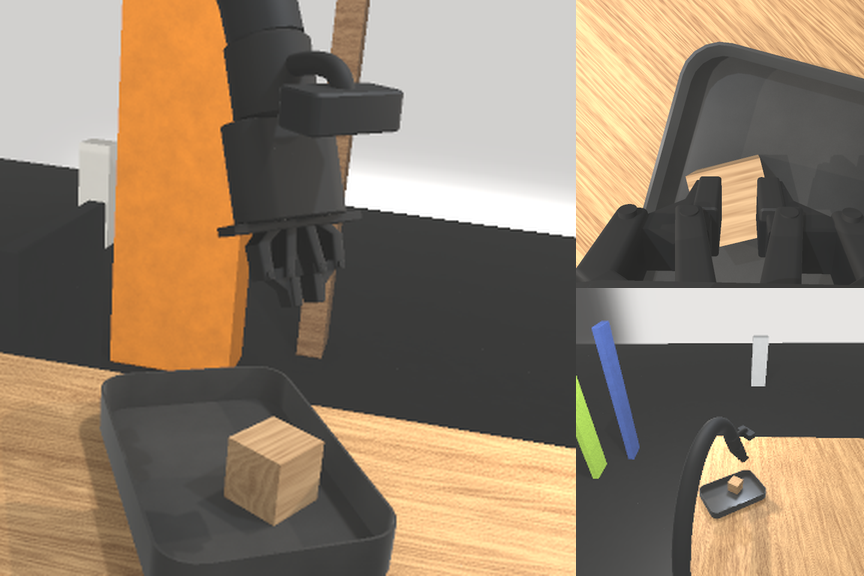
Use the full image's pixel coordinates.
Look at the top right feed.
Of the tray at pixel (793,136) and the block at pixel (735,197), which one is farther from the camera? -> tray
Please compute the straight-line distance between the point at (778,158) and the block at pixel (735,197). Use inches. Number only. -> 2.4
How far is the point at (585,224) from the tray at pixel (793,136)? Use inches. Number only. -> 6.8
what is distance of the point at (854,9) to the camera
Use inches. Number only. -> 10.3
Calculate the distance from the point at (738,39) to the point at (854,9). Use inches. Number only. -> 3.5
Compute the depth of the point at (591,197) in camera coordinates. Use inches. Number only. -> 11.0
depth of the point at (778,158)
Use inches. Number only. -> 10.4
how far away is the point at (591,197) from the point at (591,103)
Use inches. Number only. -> 2.8
